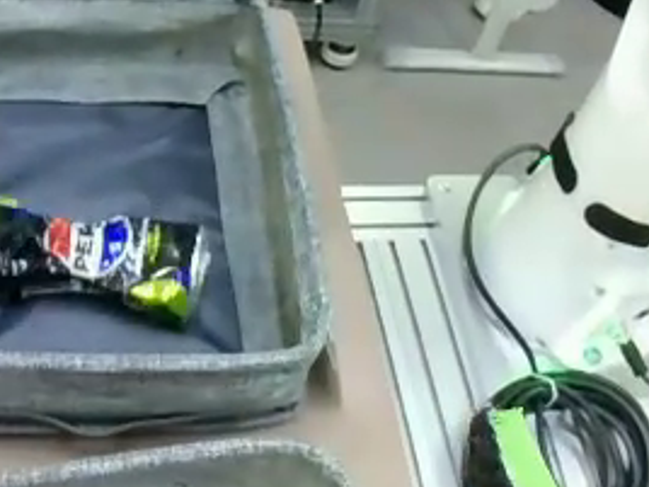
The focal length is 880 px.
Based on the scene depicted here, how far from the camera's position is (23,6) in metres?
0.531

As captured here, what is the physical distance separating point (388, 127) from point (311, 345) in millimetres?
1536

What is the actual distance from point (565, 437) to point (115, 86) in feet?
1.408

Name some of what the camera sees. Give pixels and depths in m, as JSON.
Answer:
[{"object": "Pepsi can", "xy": [93, 253], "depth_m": 0.458}, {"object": "Can basket", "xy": [102, 386], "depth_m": 0.391}]

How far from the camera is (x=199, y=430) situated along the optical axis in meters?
0.455

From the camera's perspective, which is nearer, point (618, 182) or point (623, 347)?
point (618, 182)

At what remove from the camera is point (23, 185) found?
523 millimetres

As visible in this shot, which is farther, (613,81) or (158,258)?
(613,81)

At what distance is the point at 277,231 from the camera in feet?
1.753

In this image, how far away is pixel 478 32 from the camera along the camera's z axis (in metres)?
2.178

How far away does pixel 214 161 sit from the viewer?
57.4cm

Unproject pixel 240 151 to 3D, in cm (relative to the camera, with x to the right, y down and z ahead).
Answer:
(-5.5, -6.1, 57.7)

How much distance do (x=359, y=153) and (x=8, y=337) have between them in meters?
1.432

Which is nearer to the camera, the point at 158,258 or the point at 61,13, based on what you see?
the point at 158,258

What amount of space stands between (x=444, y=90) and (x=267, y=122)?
60.70 inches

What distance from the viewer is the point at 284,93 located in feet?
1.689

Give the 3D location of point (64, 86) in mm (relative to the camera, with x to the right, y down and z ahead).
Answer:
(-175, -108, 571)

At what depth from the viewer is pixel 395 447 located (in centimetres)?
49.1
